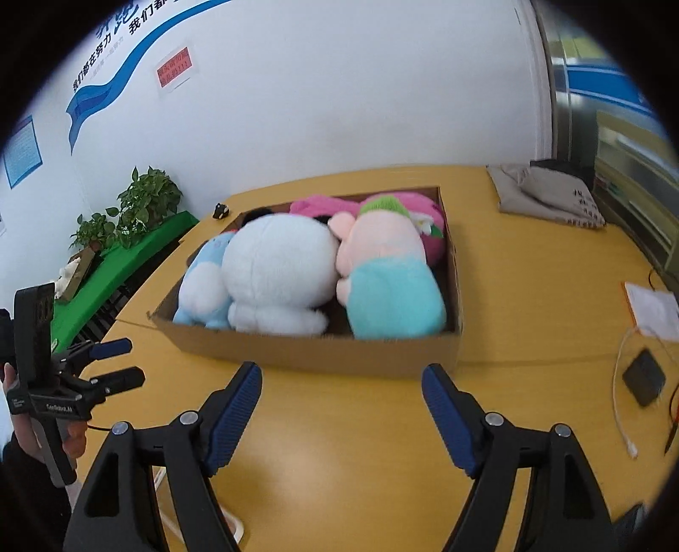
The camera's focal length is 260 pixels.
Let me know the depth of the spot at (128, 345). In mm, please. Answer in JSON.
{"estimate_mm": 218}
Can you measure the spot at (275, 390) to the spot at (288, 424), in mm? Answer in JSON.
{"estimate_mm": 53}
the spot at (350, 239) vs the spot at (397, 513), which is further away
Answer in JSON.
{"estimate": "spot at (350, 239)"}
